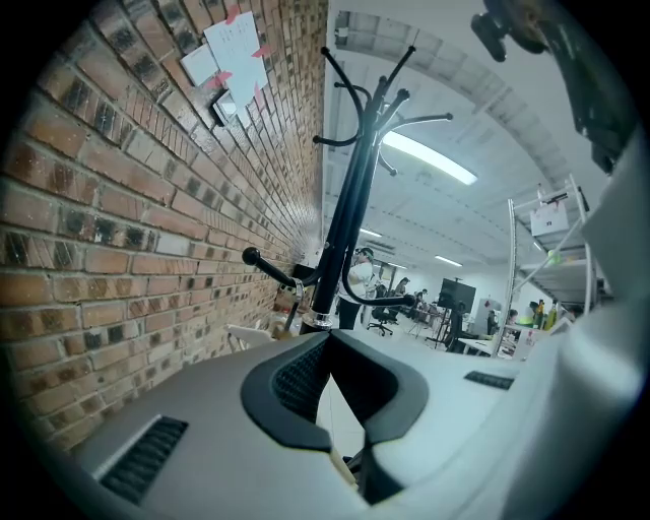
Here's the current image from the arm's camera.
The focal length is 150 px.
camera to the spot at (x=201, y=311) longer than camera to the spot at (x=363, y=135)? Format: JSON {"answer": true}
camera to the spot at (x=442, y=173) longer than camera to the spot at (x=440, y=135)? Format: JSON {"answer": true}
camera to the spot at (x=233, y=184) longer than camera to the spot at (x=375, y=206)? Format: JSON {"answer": false}
